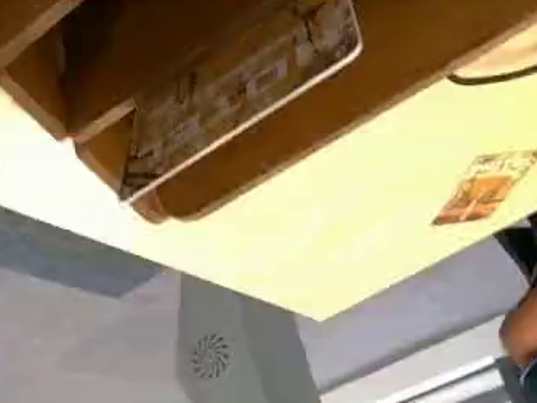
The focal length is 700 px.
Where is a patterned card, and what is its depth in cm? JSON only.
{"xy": [241, 68], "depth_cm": 14.2}
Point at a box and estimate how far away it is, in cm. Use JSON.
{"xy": [24, 13], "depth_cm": 15.7}
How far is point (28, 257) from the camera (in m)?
1.78
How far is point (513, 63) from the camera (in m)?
0.36
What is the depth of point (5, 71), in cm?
16.0
